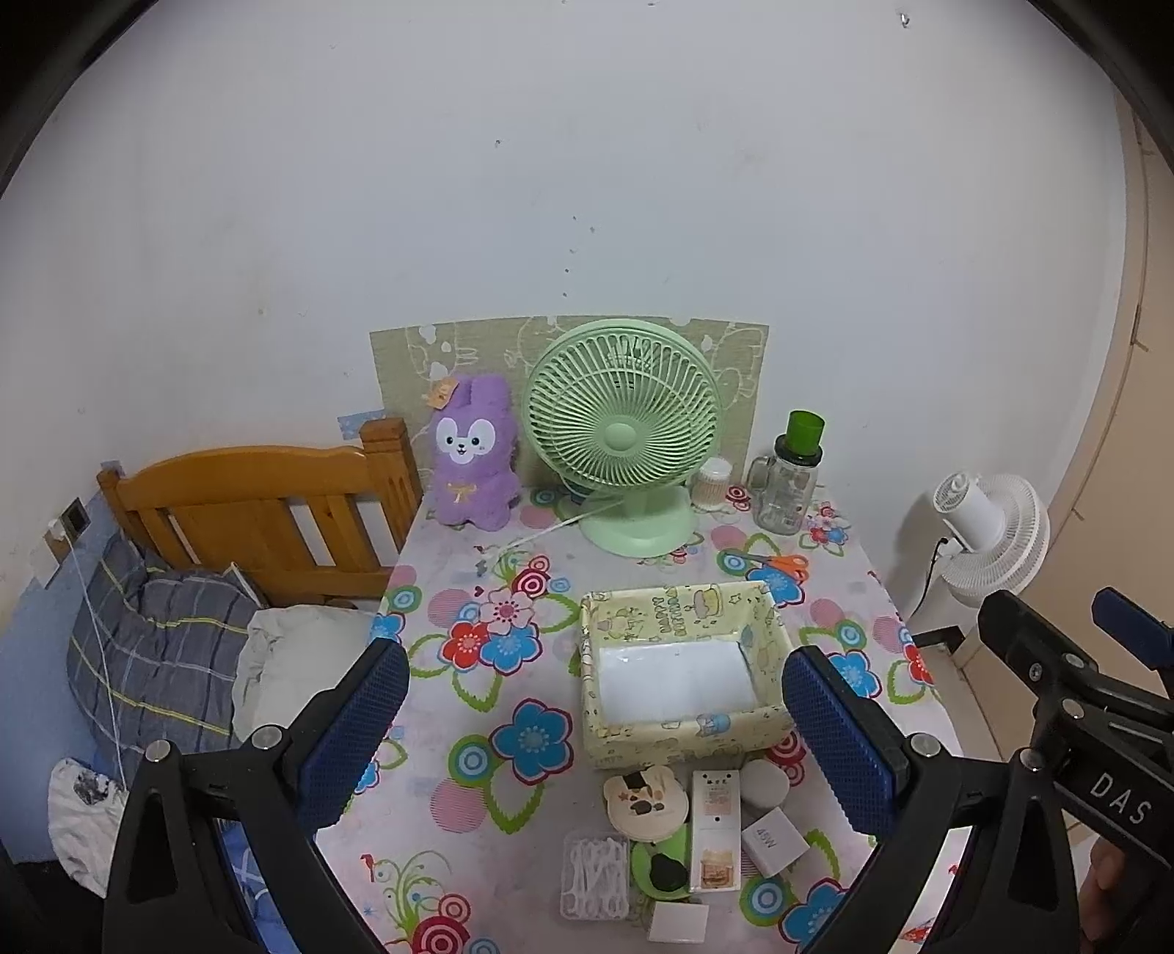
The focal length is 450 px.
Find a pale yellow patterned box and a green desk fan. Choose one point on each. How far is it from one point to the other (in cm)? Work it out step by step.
Pale yellow patterned box: at (739, 614), depth ≈ 46.9 cm
Green desk fan: at (621, 409), depth ≈ 44.0 cm
Difference across the image ≈ 25.3 cm
Depth difference = 46.9 − 44.0 = 2.9 cm
Distance = √(difference across the image² + depth difference²) = √(25.3² + 2.9²) = 25.5 cm
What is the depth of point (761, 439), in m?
0.723
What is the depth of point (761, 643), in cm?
43.5
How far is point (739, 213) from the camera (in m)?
0.494
